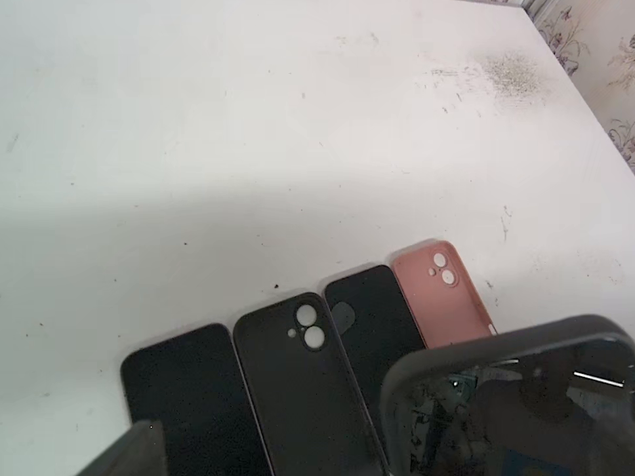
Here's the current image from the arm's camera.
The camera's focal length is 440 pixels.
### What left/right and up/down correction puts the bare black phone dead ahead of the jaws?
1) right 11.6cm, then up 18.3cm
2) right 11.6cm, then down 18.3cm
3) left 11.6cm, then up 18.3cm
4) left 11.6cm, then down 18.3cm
4) left 11.6cm, then down 18.3cm

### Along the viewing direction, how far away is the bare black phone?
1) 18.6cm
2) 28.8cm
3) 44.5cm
2) 28.8cm

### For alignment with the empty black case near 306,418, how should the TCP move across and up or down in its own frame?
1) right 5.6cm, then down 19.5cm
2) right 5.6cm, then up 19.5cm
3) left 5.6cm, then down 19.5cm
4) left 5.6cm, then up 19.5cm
3) left 5.6cm, then down 19.5cm

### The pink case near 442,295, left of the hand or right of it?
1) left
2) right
2) right

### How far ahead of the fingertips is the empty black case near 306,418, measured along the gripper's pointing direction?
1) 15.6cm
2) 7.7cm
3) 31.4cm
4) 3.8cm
1) 15.6cm

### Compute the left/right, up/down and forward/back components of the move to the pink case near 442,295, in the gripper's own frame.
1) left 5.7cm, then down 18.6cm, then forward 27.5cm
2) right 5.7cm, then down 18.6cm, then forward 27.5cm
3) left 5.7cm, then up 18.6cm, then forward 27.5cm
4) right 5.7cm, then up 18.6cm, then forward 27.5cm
2) right 5.7cm, then down 18.6cm, then forward 27.5cm

